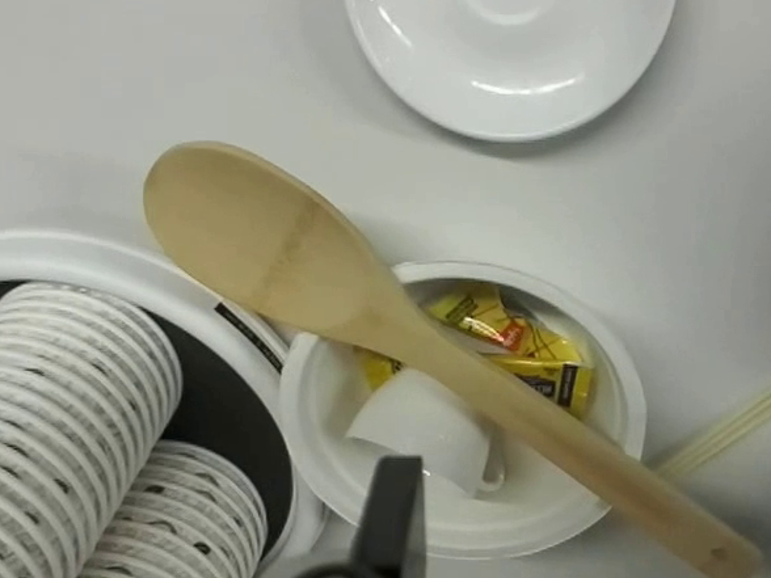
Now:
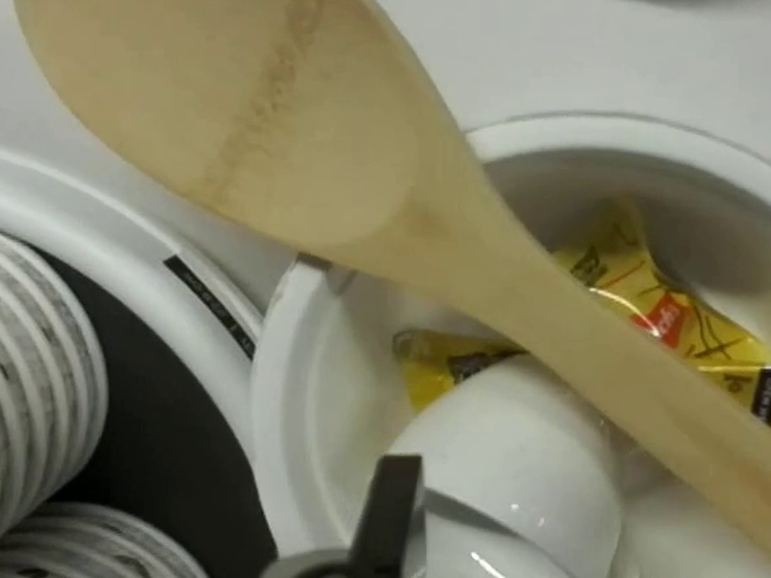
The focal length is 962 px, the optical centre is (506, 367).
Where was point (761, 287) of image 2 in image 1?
[564, 318]
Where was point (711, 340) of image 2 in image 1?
[539, 342]
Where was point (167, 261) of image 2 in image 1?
[216, 307]
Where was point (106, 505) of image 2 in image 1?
[185, 441]
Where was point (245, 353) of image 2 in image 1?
[272, 367]
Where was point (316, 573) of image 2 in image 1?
on the gripper
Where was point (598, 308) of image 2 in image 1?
[467, 358]
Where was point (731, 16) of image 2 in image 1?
[544, 164]
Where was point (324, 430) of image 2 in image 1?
[319, 406]
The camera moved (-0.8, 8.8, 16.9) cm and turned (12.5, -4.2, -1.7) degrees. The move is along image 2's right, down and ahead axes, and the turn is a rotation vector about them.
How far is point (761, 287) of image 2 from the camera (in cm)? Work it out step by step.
Match in image 1: (564, 318)
Lens distortion: small
Corrected for the turn = (564, 318) rotated by (-12.5, 4.2, 1.7) degrees = (635, 533)
Parallax in y = 533 - 287 = 246 px
Pixels from centre = 533 - 367 = 166 px
Depth = (focal length × move down - pixels from centre × move ahead) / parallax = (962 × 8.8 - 166 × 16.9) / 246 = (8465.6 - 2805.4) / 246 = 5660.2 / 246 = 23.0 cm
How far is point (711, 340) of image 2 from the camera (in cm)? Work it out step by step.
Match in image 1: (539, 342)
Lens distortion: small
Corrected for the turn = (539, 342) rotated by (-12.5, 4.2, 1.7) degrees = (609, 557)
Parallax in y = 557 - 340 = 217 px
Pixels from centre = 557 - 367 = 190 px
Depth = (focal length × move down - pixels from centre × move ahead) / parallax = (962 × 8.8 - 190 × 16.9) / 217 = (8465.6 - 3211) / 217 = 5254.6 / 217 = 24.2 cm
